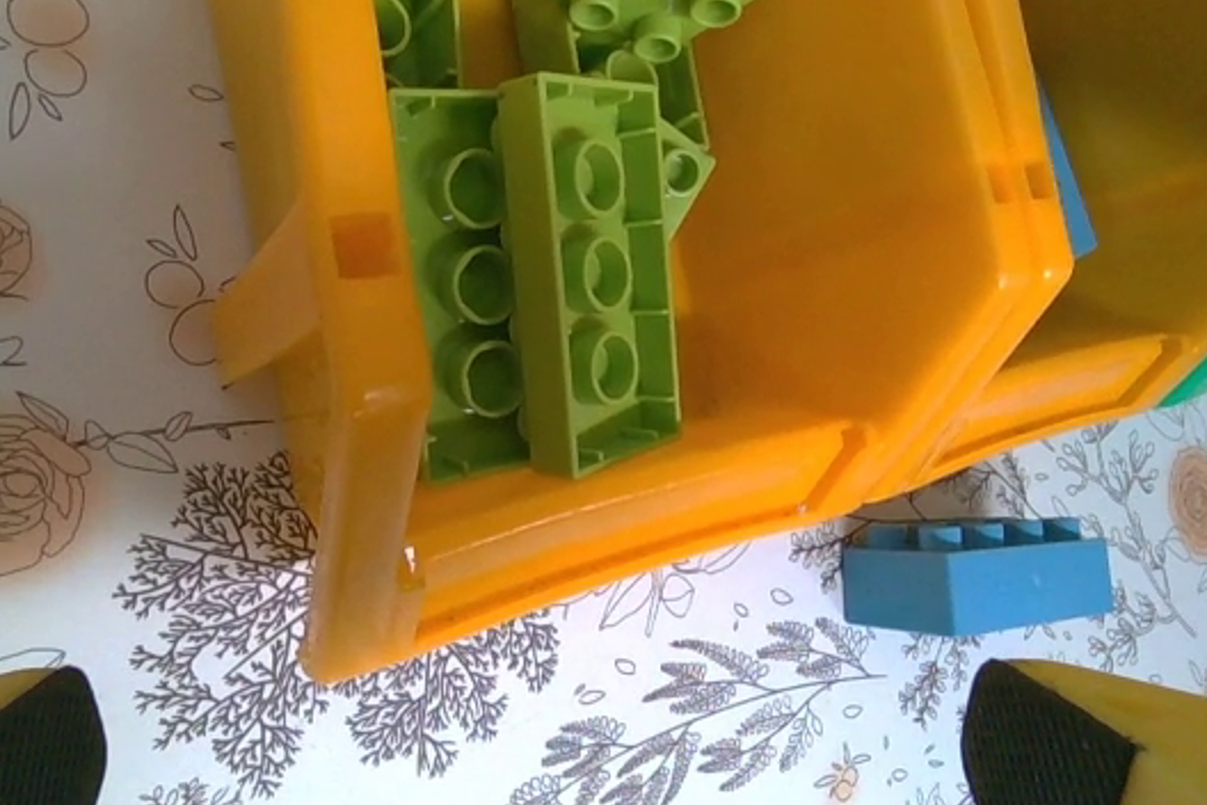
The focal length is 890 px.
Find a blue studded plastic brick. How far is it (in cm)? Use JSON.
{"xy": [979, 575], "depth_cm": 20.4}
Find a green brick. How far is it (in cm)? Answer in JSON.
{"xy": [579, 138], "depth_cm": 15.1}
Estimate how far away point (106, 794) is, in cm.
14.5
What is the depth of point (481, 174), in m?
0.148
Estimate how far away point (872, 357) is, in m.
0.168
